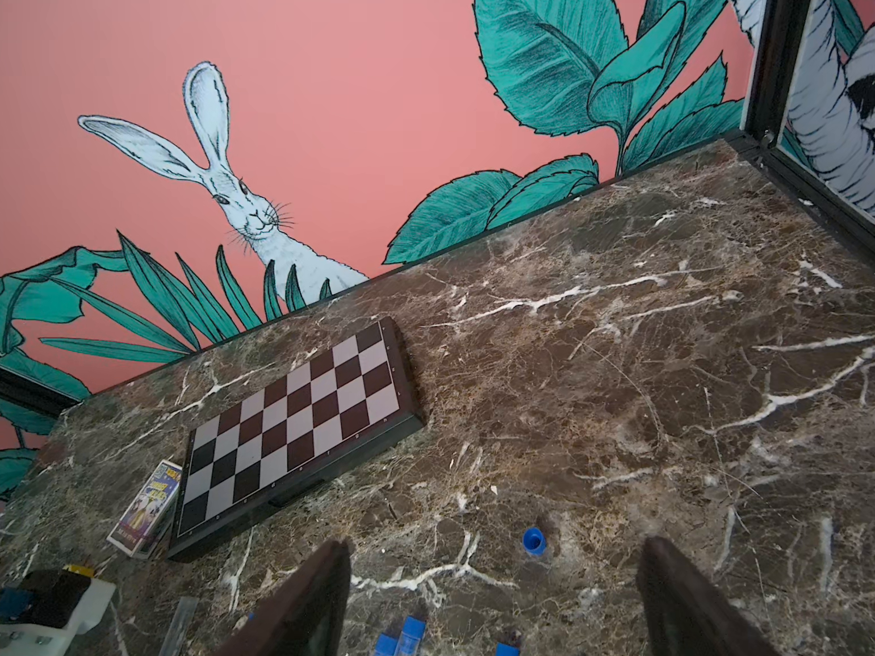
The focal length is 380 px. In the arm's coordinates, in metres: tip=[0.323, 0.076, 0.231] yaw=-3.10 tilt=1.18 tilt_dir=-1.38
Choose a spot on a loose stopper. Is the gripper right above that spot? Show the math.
Loose stopper: pixel (532, 540)
Where the gripper would land: (602, 632)
Error right in the image: about -0.042 m
Error up in the image: about 0.053 m
Image right, in the arm's axes = (cos(yaw), sin(yaw)) = (cos(-3.10), sin(-3.10)) = (-0.999, -0.042)
Image up, in the arm's axes = (-sin(yaw), cos(yaw)) = (0.042, -0.999)
Move = error right * image right + error up * image up = -0.042 * (-0.999, -0.042) + 0.053 * (0.042, -0.999) = (0.044, -0.051) m
Target = tip + move = (0.323, 0.076) + (0.044, -0.051) = (0.367, 0.025) m
Distance to move = sqrt(0.044^2 + (-0.051)^2) = 0.067 m
Lined up (within 0.02 m)? 0.067 >= 0.02, so no
